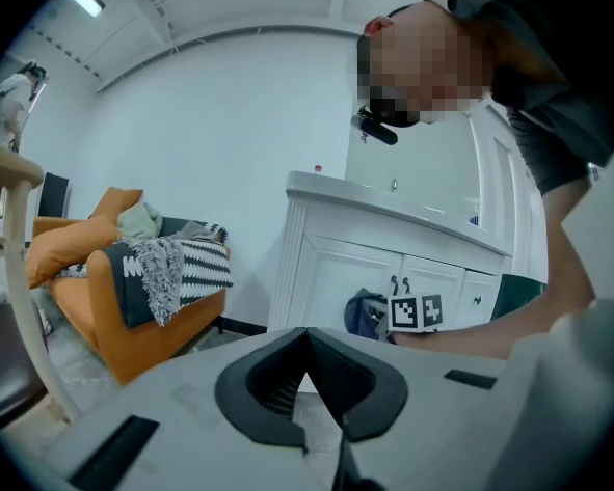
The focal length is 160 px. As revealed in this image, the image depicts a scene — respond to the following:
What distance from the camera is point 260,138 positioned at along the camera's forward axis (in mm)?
833

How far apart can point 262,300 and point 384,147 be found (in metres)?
1.390

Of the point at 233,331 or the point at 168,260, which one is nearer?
the point at 168,260

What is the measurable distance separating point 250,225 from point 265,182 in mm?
260

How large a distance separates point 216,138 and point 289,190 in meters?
0.920

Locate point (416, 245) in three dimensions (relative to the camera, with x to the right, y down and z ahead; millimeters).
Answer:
(314, -2, 402)

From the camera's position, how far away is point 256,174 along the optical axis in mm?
834

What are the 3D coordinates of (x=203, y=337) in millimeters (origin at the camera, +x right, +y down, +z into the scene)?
(-590, 525, 709)

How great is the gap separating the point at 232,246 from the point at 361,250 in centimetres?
71.7

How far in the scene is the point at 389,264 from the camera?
0.401m

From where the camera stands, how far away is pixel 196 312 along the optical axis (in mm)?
559

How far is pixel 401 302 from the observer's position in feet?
0.770

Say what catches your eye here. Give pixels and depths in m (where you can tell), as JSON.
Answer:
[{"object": "striped black-and-white throw", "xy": [169, 268], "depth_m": 0.346}, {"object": "orange sofa", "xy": [92, 299]}]

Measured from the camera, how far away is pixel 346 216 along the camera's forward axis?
1.273 feet

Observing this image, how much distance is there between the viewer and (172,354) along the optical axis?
1.292ft

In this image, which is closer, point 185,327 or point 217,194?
point 185,327

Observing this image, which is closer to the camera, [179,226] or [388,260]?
[388,260]

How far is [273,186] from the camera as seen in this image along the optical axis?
0.839 meters
